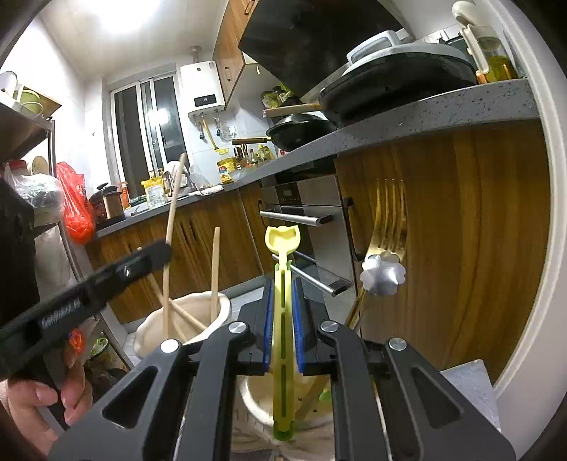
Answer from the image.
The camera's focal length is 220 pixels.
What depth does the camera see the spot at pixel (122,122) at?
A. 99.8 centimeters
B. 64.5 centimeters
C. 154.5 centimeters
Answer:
C
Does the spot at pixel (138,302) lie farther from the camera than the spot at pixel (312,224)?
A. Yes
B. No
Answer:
A
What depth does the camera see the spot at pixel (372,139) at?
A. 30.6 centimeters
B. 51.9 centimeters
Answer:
A
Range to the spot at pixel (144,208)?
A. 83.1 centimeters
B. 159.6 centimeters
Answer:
B
